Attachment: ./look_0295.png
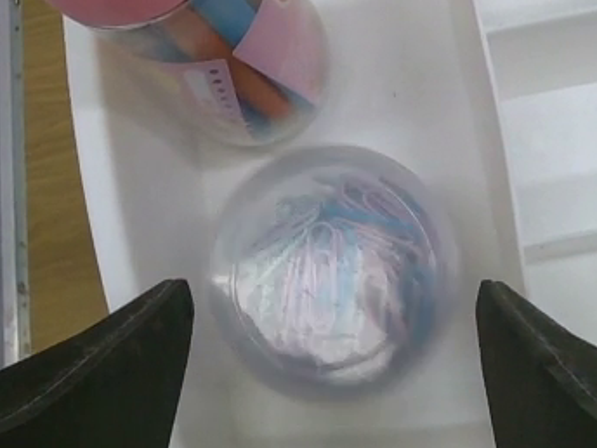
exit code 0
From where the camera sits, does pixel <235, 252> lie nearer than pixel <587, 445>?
Nope
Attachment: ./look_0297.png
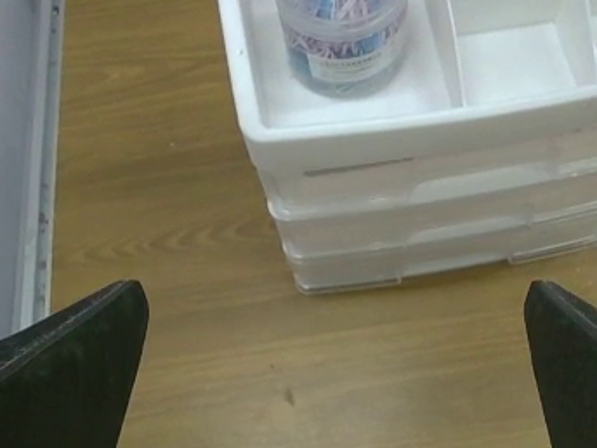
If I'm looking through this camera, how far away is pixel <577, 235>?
47.0 centimetres
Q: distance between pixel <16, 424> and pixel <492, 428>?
41.1 centimetres
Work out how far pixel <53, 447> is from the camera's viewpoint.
11.1 centimetres
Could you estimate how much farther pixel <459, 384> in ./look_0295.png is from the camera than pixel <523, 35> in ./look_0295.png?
3.7 centimetres
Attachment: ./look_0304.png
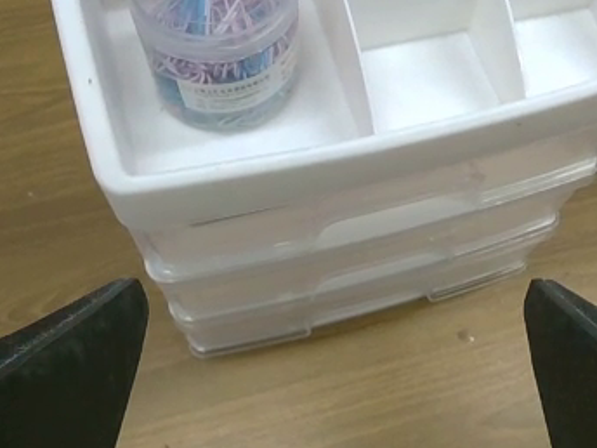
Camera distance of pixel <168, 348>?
44.5 centimetres
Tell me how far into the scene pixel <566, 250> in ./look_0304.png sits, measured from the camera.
47.1 centimetres
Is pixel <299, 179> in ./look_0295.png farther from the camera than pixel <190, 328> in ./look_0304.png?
Nope
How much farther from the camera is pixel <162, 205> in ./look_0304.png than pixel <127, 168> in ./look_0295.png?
8.1 centimetres
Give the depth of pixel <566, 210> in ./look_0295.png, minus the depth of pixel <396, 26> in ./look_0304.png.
-8.6 centimetres
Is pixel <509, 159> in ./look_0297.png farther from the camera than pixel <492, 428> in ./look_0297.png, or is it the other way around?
Pixel <492, 428> in ./look_0297.png
